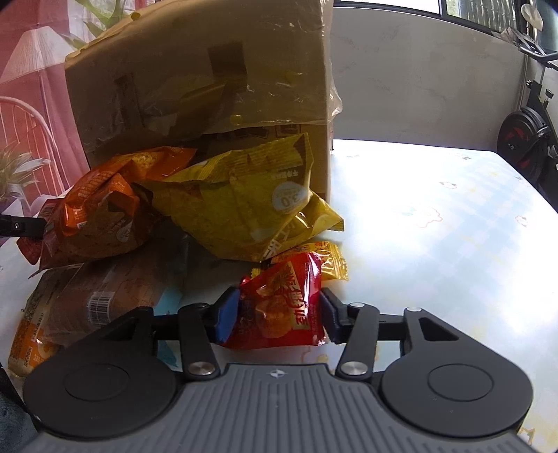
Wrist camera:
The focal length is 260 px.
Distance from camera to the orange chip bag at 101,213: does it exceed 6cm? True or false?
True.
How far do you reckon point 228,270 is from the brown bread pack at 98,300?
~10.4cm.
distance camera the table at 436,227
~22.0cm.
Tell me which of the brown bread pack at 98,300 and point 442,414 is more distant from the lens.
The brown bread pack at 98,300.
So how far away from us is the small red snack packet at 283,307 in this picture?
~12.1cm.
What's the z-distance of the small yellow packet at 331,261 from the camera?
~15.5cm.
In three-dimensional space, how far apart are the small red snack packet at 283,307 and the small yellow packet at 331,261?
~4.9cm.
